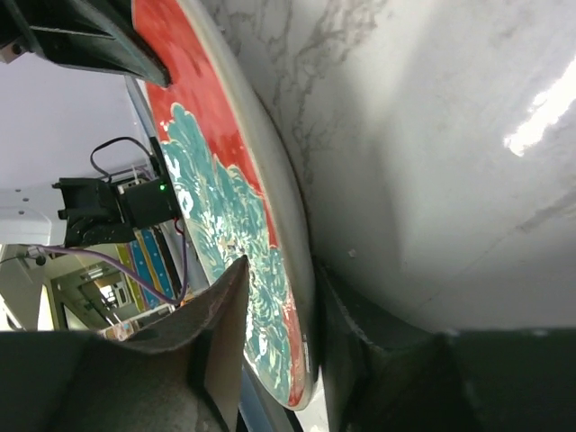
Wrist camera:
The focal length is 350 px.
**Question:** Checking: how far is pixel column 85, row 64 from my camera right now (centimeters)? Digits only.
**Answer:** 21.8

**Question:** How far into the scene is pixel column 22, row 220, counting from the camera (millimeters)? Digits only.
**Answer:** 395

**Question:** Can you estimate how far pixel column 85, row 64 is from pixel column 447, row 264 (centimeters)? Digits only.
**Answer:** 23.8

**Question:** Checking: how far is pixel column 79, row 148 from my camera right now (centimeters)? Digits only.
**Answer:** 74.1

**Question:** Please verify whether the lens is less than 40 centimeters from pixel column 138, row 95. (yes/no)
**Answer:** no

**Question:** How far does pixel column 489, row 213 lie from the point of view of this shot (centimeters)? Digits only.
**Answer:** 6.8

